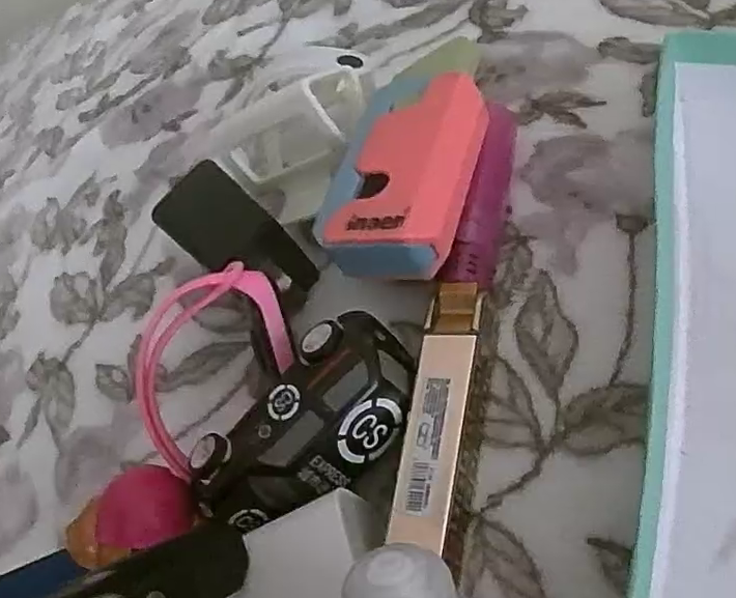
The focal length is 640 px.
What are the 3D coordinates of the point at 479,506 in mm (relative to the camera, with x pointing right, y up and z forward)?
(29, -53, 156)

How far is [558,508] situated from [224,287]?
0.108m

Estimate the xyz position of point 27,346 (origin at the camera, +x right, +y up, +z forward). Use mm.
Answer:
(-172, -12, 292)

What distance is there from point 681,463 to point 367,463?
0.079 metres

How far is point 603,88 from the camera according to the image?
8.72 inches

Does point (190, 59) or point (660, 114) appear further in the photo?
point (190, 59)

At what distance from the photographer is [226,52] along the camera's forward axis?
353mm

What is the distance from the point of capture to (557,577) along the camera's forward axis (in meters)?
0.138

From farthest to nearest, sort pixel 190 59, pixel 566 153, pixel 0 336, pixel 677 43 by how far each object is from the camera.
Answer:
pixel 190 59, pixel 0 336, pixel 566 153, pixel 677 43

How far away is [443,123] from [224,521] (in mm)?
126

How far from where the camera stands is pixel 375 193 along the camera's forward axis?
17.9 centimetres

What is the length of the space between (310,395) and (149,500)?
0.057m

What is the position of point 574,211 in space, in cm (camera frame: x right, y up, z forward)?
(6.4, 3.0, 19.5)

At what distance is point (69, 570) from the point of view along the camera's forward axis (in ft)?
0.558

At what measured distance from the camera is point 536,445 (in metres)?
0.159

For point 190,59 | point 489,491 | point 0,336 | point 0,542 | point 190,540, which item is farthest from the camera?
point 190,59

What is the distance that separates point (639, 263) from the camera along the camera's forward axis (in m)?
0.176

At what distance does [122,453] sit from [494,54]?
21.6 cm

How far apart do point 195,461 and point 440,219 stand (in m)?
0.090

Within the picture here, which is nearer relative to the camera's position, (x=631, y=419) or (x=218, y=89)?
(x=631, y=419)

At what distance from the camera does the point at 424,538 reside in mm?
138

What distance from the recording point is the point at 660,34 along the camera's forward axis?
8.97 inches

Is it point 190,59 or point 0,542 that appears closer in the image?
point 0,542
